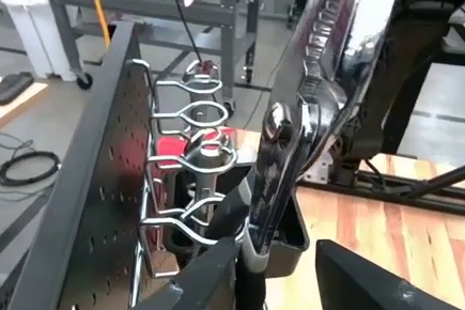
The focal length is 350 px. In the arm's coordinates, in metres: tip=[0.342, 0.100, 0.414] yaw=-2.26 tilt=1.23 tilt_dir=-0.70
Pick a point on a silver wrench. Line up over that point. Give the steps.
Silver wrench: at (293, 139)
Spot straight below the gripper: (279, 256)
Gap right in the image: about 0.000 m
Gap up in the image: about 0.001 m
Image right, in the arm's axes = (cos(yaw), sin(yaw)) = (cos(-2.26), sin(-2.26)) = (-0.636, -0.772)
Image up, in the arm's axes = (-sin(yaw), cos(yaw)) = (0.772, -0.636)
Move = gap right * image right + gap up * image up = 0.000 * (-0.636, -0.772) + 0.001 * (0.772, -0.636) = (0.001, -0.001) m
Goal = tip + move = (0.342, 0.100) + (0.001, -0.001) = (0.343, 0.099) m
Distance to move = sqrt(0.001^2 + (-0.001)^2) = 0.001 m
Lined up before the move (within 0.02 m)? 0.001 < 0.02, so yes
